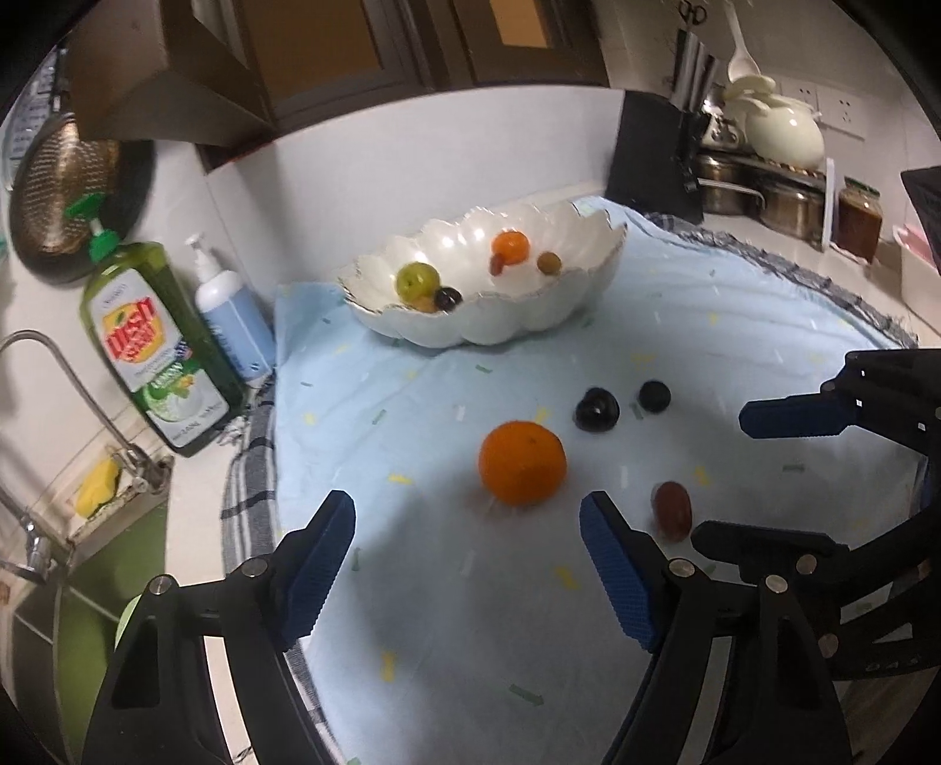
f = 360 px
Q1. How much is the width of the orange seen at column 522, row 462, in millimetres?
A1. 45 millimetres.

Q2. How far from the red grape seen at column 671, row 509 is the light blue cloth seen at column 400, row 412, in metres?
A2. 0.189 metres.

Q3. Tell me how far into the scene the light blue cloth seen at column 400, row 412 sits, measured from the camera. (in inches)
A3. 10.3 inches.

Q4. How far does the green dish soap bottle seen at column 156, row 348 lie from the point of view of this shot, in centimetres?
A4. 23.6 centimetres.

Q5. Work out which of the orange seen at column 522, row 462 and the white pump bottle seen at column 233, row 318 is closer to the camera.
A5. The orange.

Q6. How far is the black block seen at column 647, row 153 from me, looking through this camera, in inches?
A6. 15.9 inches.

